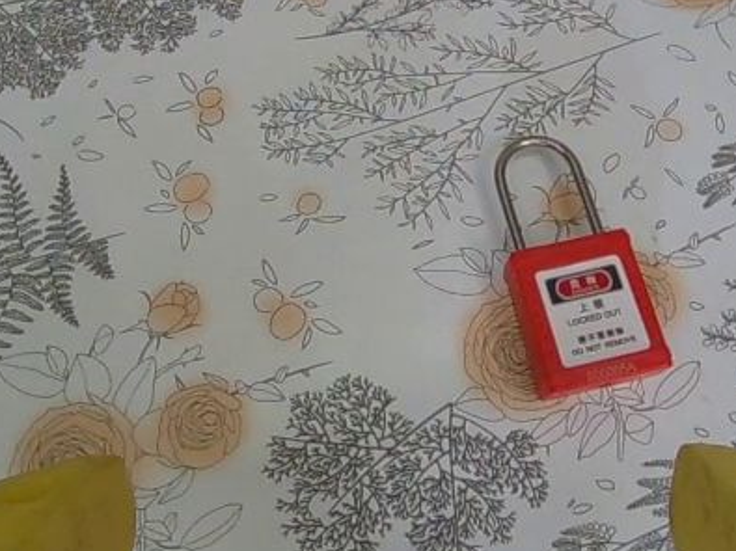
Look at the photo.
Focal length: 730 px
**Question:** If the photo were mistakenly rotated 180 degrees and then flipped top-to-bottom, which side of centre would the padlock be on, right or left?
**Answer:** Left.

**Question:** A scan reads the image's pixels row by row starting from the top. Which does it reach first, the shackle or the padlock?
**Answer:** The shackle.

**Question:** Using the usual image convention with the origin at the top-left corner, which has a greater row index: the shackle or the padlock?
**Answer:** The padlock.

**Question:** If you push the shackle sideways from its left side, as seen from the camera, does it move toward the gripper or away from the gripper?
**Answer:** Away from the gripper.

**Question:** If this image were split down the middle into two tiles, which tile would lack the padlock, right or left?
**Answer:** Left.

